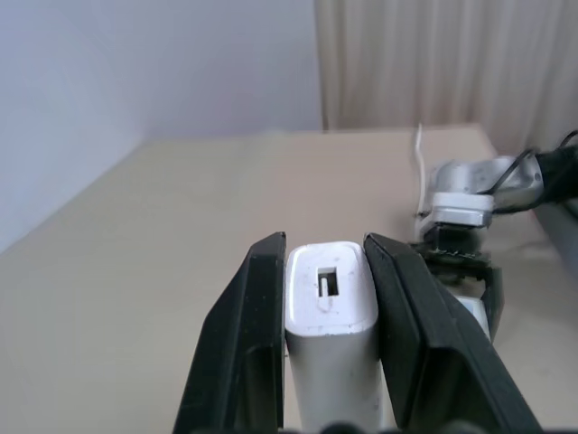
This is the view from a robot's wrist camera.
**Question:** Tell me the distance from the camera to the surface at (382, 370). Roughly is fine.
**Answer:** 84 mm, roughly.

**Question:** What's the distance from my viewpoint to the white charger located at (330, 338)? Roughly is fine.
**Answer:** It's 73 mm away.

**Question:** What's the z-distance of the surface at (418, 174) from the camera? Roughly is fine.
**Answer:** Estimated at 579 mm.

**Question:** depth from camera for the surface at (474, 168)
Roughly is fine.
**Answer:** 374 mm.

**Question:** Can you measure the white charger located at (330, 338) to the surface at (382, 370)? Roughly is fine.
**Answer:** Looks like 20 mm.

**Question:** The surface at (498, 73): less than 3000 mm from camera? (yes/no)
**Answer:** Yes

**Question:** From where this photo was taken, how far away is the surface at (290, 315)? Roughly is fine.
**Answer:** Its depth is about 78 mm.

